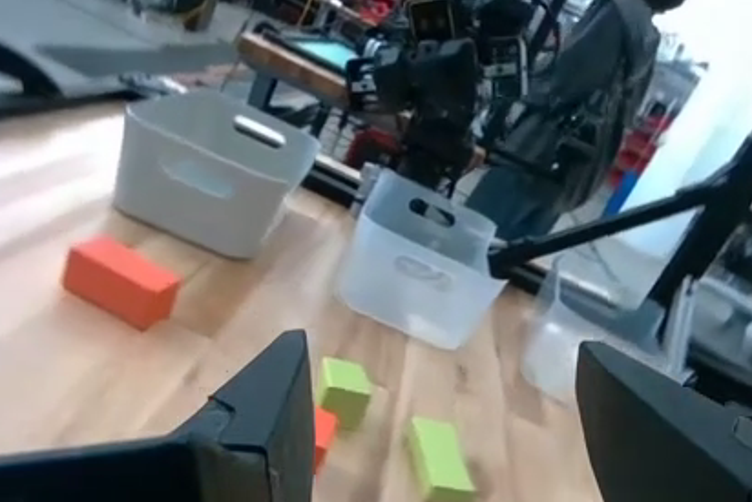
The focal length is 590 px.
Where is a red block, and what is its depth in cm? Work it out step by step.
Location: (114, 278)
Edges: (70, 254), (170, 308)
Size in the image = √((170 − 70)² + (308 − 254)²) = 114 px
True size ≈ 6.7 cm
Depth = focal length × true size / size in the image = 590 × 6.7 / 114 = 34.7 cm
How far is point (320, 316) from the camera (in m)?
0.486
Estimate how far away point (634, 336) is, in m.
0.711
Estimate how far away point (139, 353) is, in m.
0.350
